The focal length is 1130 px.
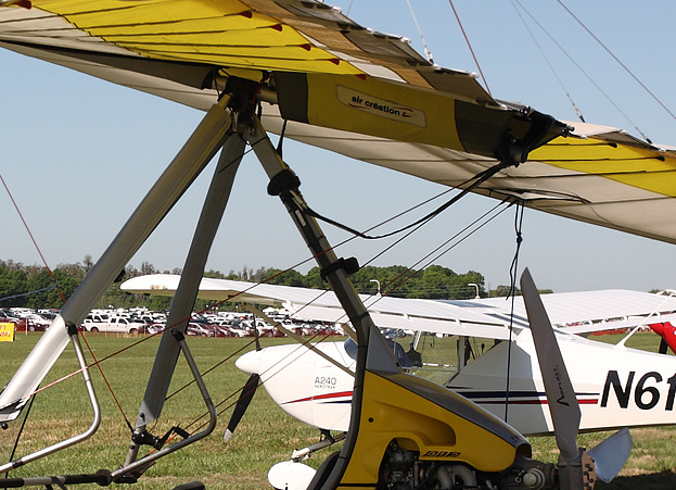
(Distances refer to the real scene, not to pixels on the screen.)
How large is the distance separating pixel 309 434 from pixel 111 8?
15984 millimetres

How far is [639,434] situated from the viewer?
67.1 feet

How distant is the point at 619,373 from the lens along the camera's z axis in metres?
14.6

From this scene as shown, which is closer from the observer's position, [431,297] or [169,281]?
[169,281]

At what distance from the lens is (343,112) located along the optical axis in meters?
4.76

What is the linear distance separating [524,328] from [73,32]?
37.6ft

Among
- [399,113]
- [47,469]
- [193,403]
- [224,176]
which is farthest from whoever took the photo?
[193,403]

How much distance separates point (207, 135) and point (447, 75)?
1.58m

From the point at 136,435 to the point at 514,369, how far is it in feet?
33.2

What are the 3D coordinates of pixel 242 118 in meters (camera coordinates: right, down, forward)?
(-0.42, -0.55, 5.03)

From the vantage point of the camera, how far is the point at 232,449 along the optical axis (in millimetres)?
16954

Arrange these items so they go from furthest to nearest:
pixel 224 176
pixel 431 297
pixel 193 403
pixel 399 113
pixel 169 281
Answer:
pixel 193 403 > pixel 431 297 > pixel 169 281 > pixel 224 176 > pixel 399 113

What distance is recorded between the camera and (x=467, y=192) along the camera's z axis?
5.07 m

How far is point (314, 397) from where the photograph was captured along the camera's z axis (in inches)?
593

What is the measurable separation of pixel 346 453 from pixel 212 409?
83 cm

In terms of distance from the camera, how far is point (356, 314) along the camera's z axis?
5.10 metres

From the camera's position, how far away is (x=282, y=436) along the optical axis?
18741mm

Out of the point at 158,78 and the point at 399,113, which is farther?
the point at 158,78

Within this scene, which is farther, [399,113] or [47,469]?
[47,469]

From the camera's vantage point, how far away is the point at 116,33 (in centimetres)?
407

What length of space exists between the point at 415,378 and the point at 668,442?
15482 mm

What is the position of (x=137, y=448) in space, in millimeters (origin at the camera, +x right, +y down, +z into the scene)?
(-1032, 1040, 5699)

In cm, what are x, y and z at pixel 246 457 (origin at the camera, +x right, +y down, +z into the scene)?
(-129, 301, 1576)
